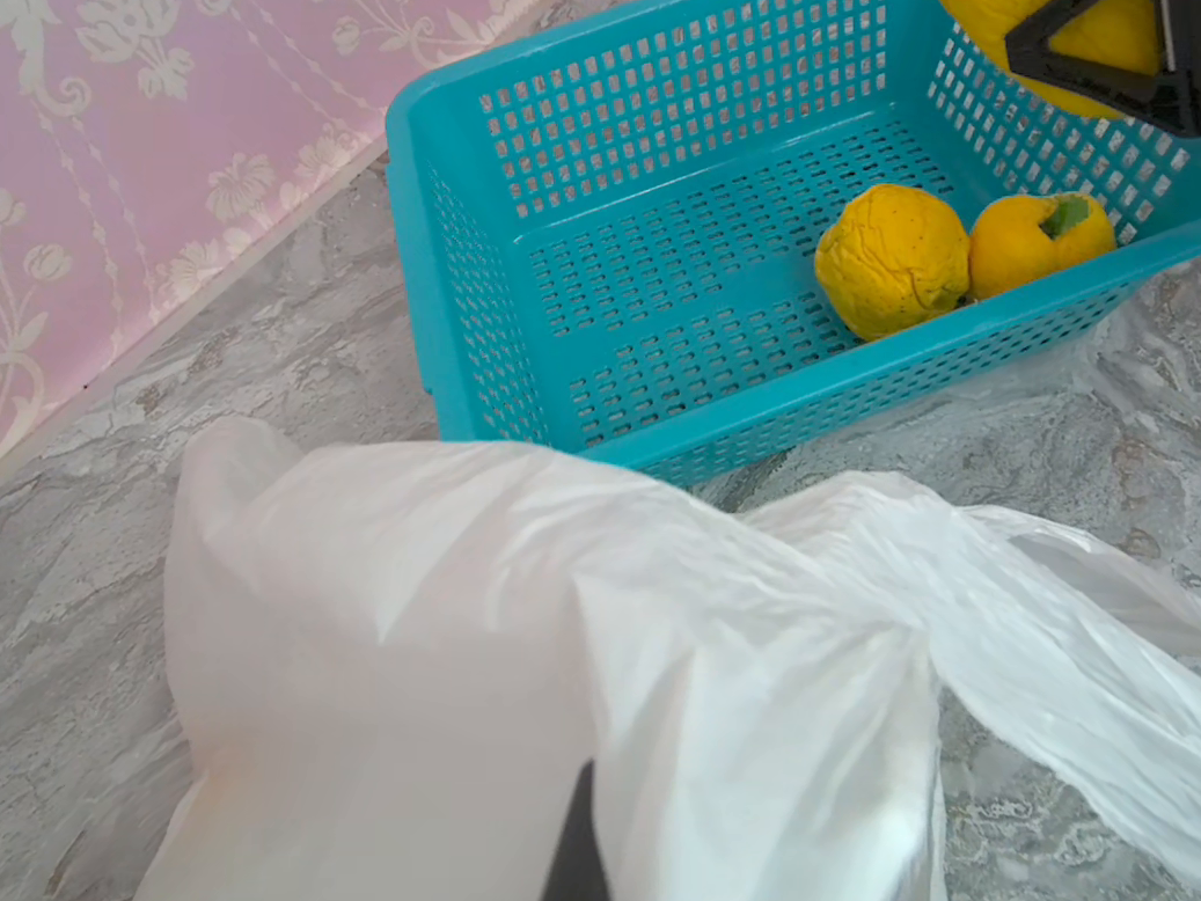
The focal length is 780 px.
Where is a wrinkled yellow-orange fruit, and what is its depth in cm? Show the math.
Pixel: (893, 251)
Endpoints: (824, 292), (960, 224)
Apparent span = sqrt((960 - 824)**2 + (292 - 224)**2) = 152 px
Physical span ~ 7.2 cm
Distance from the camera = focal length * physical span / apparent span = 780 * 7.2 / 152 = 36.9 cm
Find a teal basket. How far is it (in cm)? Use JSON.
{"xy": [630, 165], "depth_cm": 49.1}
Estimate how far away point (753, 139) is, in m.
0.504
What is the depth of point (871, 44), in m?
0.483
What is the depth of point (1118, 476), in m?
0.361
